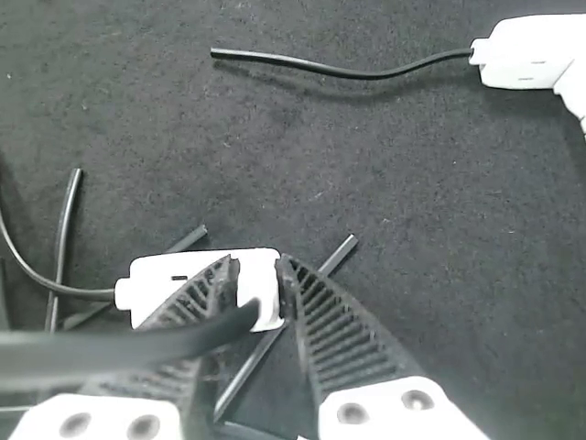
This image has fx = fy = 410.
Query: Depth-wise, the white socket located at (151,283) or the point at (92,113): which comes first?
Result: The white socket located at (151,283)
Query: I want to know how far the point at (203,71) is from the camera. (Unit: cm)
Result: Approx. 20.5 cm
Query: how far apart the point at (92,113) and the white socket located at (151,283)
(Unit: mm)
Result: Approx. 101 mm
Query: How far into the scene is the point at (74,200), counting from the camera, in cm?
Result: Approx. 18.3 cm
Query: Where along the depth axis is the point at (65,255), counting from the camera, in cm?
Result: Approx. 17.5 cm
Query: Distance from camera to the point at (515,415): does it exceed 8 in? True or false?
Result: False
